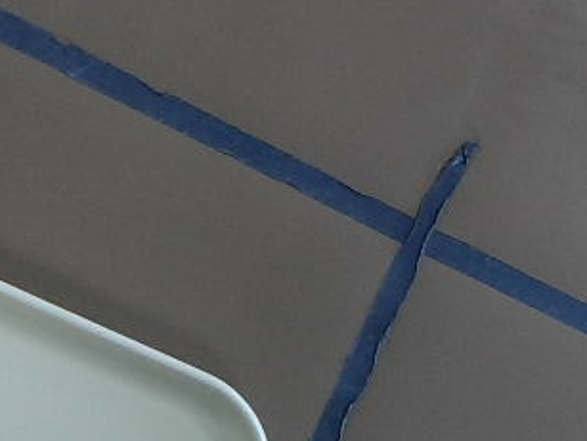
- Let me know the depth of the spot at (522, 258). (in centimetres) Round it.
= 31
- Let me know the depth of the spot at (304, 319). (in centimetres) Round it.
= 30
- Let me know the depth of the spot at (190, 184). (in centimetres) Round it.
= 30
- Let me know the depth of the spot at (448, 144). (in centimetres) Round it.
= 31
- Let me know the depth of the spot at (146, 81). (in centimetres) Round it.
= 30
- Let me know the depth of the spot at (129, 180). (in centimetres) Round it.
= 30
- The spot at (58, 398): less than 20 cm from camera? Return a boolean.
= False
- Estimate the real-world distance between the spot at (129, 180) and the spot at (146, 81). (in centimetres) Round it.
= 3
